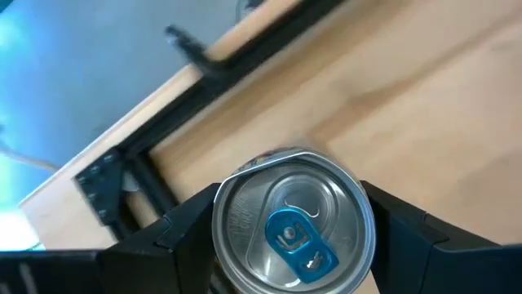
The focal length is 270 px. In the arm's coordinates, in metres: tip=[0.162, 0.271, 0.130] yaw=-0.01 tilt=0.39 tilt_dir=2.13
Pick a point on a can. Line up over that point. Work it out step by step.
Can: pixel (294, 221)
Going straight down, the gripper lands at: (287, 195)
Error right in the picture: about 0.006 m
Error up in the picture: about -0.002 m
Picture right, in the arm's axes = (cos(yaw), sin(yaw)) = (cos(-0.01), sin(-0.01)) = (1.000, -0.010)
Picture up, in the arm's axes = (-sin(yaw), cos(yaw)) = (0.010, 1.000)
Move = error right * picture right + error up * picture up = 0.006 * (1.000, -0.010) + (-0.002) * (0.010, 1.000) = (0.006, -0.002) m
Goal = tip + move = (0.162, 0.271) + (0.006, -0.002) = (0.168, 0.269) m
Length of the move = sqrt(0.006^2 + (-0.002)^2) = 0.006 m
Already lined up (within 0.02 m)? 0.006 < 0.02, so yes
